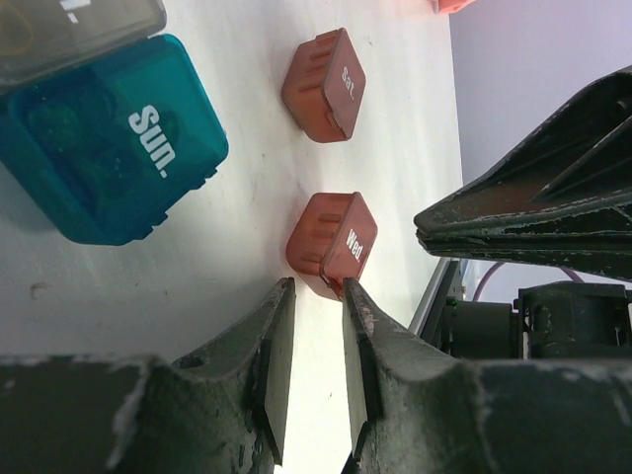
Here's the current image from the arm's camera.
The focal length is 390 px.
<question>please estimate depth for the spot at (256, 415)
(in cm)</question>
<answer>6.7</answer>
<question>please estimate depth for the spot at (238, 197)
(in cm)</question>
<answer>12.9</answer>
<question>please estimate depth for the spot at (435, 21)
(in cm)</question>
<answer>41.3</answer>
